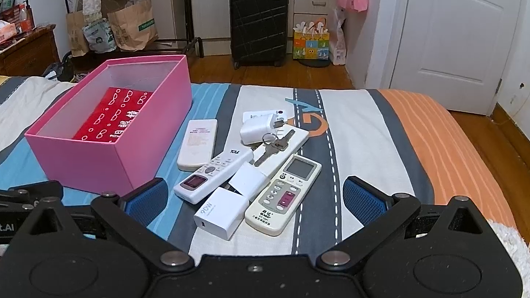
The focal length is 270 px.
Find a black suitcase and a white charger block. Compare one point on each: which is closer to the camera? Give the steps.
Black suitcase: at (258, 11), depth ~ 156.4 cm
White charger block: at (220, 215), depth ~ 31.9 cm
Depths: 31.9 < 156.4
Closer: white charger block
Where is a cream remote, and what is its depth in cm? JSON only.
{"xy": [271, 212], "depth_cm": 32.8}
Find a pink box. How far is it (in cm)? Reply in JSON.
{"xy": [86, 165], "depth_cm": 32.7}
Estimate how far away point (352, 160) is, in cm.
41.0
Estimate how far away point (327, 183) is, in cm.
37.3
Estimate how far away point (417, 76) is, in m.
1.31
